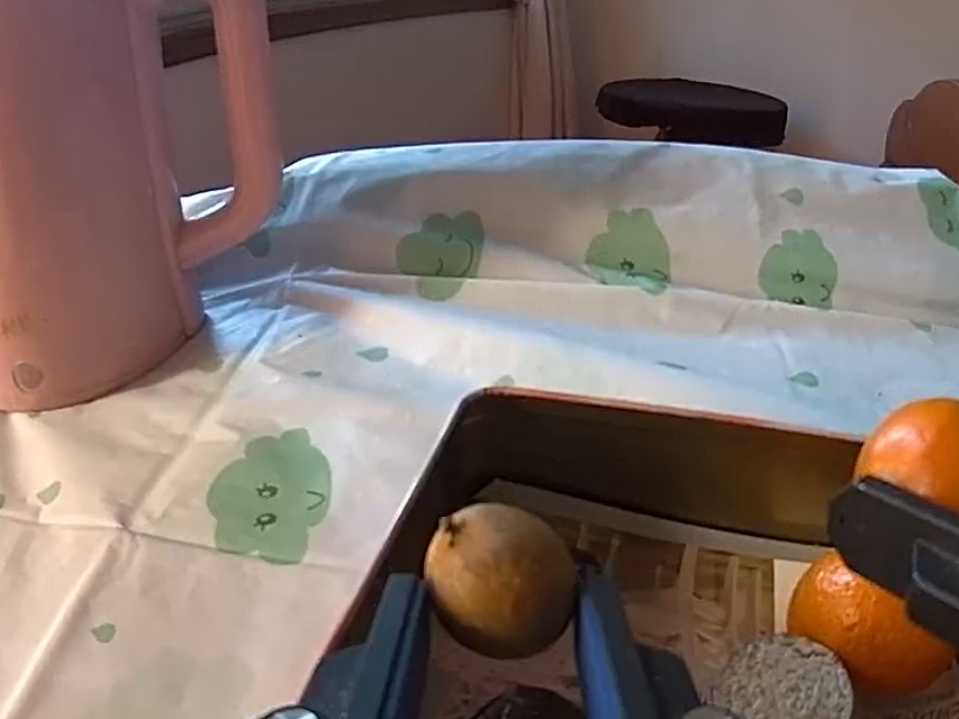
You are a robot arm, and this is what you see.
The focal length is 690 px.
The span of the small brown round fruit @ (497, 569) from edge to edge is 1.0 inches.
Of the two, the pink kettle and the small brown round fruit @ (497, 569), the one nearest the camera is the small brown round fruit.
